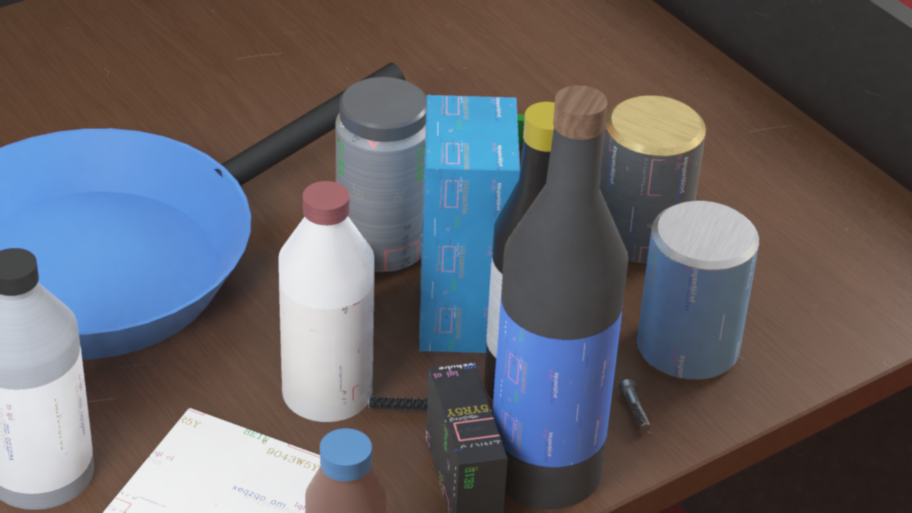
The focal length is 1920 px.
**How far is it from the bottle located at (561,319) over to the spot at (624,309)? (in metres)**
0.27

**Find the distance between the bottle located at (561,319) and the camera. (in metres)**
1.16

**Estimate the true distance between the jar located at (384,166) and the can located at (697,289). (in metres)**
0.24

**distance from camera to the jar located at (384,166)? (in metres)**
1.37

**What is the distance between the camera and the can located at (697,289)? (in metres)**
1.31

